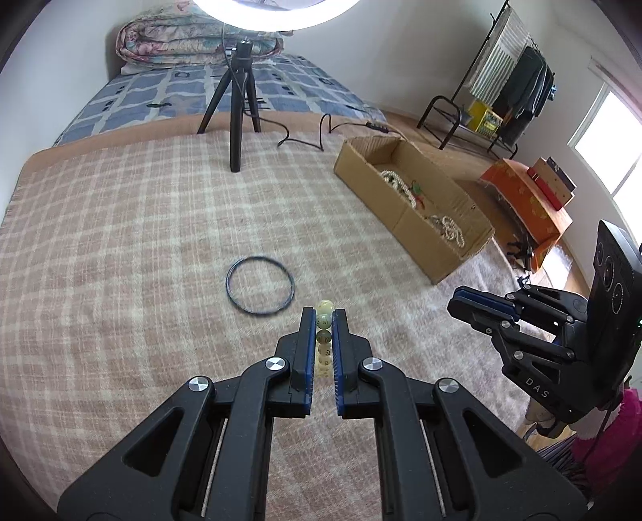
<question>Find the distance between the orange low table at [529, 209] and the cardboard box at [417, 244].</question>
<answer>approx 60.2 in</answer>
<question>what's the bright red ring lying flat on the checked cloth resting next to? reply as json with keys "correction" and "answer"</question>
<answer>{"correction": "the ring on the cloth is dark grey-blue, not bright red", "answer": "it's lying on its own, with the gripper and beads nearby"}</answer>
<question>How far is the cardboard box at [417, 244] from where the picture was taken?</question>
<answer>The camera is 12.5 in from the cardboard box at [417, 244].</answer>
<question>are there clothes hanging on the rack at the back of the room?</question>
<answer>yes, there are</answer>
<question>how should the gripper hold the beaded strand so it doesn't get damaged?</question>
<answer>gently, with just enough grip to keep it from slipping</answer>
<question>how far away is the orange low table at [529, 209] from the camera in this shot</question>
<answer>I'd estimate 46.5 in.</answer>
